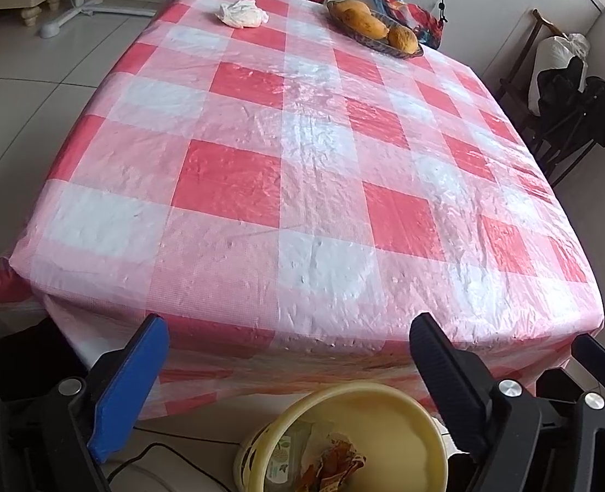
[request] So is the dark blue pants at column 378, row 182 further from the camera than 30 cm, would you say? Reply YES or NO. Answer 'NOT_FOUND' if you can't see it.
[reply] NOT_FOUND
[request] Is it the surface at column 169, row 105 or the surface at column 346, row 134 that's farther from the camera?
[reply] the surface at column 346, row 134
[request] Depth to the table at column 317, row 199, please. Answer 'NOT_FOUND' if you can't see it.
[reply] 19.8 cm
